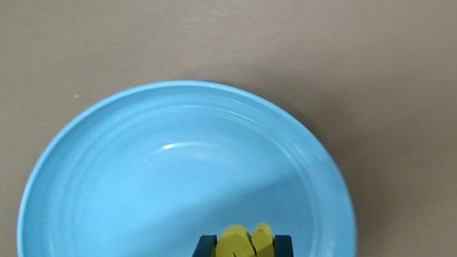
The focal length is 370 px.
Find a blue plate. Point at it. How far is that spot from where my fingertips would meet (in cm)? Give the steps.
Where the fingertips would meet: at (244, 256), depth ≈ 16.4 cm
Blue plate: at (171, 162), depth ≈ 22.7 cm
Ahead = object depth - fingertip depth = 22.7 - 16.4 = 6.3 cm
Right of the fingertips ≈ -4.9 cm
Down from the fingertips ≈ -3.5 cm
Straight-line distance = √(ahead² + right² + down²) = √(6.3² + (-4.9)² + (-3.5)²) = 8.7 cm
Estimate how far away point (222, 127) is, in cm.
22.2
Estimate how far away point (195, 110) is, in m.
0.22
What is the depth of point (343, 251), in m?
0.22
